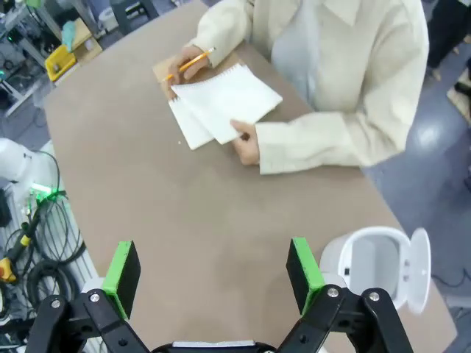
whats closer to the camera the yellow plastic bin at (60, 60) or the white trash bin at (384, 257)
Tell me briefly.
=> Going with the white trash bin.
